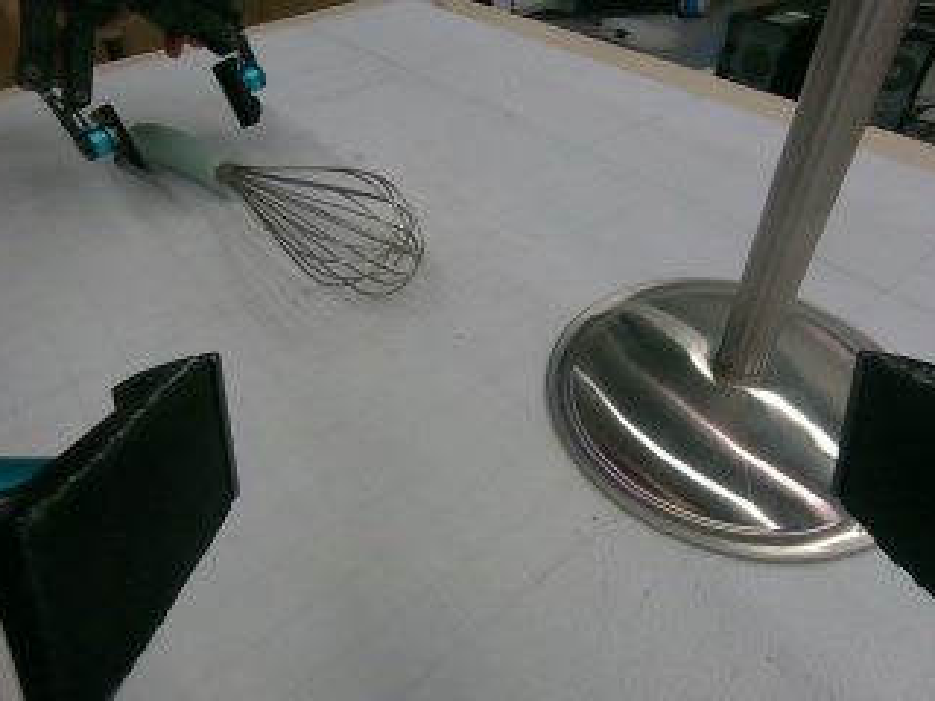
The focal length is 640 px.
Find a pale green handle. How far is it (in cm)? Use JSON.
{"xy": [173, 153], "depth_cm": 40.1}
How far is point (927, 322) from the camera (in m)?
0.28
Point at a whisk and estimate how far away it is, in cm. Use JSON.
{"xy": [337, 217], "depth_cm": 36.9}
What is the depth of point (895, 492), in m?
0.08
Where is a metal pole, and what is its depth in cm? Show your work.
Position in the image: (831, 106)
Endpoints: (776, 174), (834, 196)
Apparent span = √((834 − 776)² + (196 − 174)²) = 62 px
Physical span ≈ 1.8 cm
Depth = focal length × physical span ÷ apparent span = 640 × 1.8 ÷ 62 = 18.6 cm
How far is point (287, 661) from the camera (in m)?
0.19
